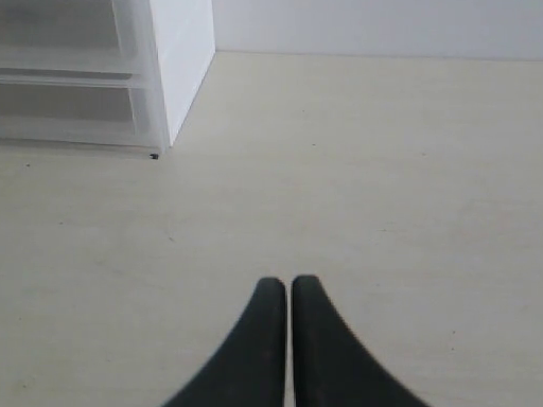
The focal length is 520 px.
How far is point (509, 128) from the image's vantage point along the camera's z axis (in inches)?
20.51

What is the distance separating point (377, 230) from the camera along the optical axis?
1.319 ft

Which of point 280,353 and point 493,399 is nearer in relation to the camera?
point 280,353

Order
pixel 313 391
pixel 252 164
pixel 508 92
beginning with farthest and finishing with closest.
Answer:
pixel 508 92, pixel 252 164, pixel 313 391

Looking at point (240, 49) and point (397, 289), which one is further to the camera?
point (240, 49)

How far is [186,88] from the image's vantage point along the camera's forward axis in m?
0.532

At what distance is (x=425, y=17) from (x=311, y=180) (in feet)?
0.995

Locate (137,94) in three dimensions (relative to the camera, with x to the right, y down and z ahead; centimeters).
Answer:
(-11.7, -9.5, 45.7)

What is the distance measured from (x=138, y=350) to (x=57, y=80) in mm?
255

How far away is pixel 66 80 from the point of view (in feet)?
1.482

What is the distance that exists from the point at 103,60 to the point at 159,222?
0.488 ft

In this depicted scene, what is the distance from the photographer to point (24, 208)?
0.428 m

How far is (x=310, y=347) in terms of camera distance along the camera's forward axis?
0.285ft

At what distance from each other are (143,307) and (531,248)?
0.918ft

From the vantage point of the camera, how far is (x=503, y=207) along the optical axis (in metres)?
0.423

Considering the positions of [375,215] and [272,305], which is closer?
[272,305]

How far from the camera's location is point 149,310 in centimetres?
34.5

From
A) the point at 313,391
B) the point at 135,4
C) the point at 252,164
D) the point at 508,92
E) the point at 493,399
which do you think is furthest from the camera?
the point at 508,92

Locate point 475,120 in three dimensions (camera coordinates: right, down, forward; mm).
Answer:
(213, -87, 535)

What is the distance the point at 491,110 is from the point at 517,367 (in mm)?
323

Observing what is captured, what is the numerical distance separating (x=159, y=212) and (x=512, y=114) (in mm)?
378

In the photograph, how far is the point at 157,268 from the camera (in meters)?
0.374

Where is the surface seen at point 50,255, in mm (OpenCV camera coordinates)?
(-157, 37, 385)
